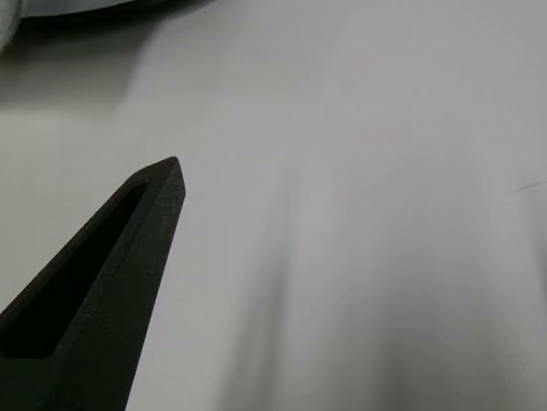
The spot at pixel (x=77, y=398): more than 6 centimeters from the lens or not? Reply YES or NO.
YES

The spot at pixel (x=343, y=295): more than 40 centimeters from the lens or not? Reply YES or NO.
NO

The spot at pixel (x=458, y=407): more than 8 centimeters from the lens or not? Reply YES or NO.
YES

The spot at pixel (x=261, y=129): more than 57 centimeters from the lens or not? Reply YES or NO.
NO

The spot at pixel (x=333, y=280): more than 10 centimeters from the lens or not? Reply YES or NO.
YES

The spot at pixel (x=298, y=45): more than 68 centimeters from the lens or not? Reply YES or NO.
NO

